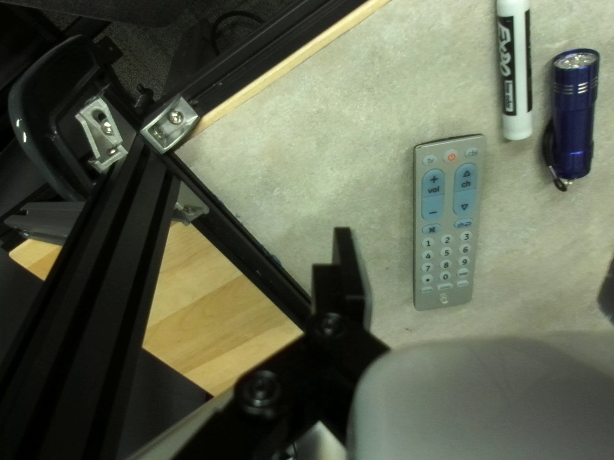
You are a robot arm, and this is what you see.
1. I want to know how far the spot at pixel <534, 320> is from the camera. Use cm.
about 45.9 centimetres
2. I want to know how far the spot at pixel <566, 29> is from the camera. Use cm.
about 28.7 centimetres
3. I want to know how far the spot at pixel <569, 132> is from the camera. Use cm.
about 31.0 centimetres
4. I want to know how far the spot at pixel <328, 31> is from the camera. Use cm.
about 27.0 centimetres
